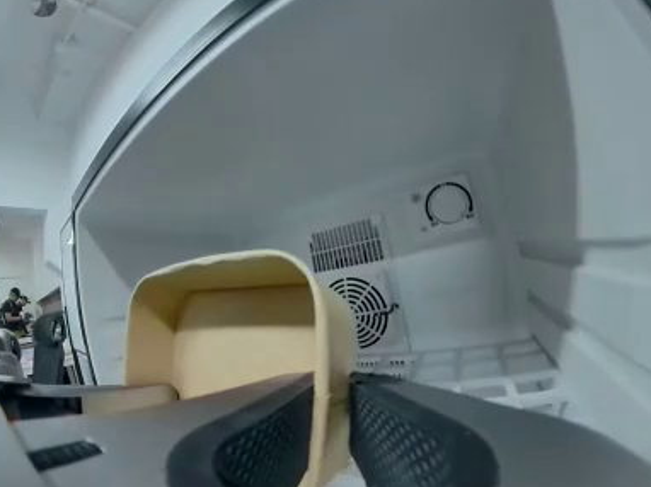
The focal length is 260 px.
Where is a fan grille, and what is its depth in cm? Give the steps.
Position in the image: (370, 309)
Edges: (354, 278), (382, 336)
Size in the image = √((382 - 354)² + (336 - 278)²) = 64 px
Real size ≈ 7.2 cm
Distance from the camera = focal length × real size / size in the image = 260 × 7.2 / 64 = 29.2 cm
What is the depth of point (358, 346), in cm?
27.8
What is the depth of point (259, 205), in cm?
26.6
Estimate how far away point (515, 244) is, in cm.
20.8
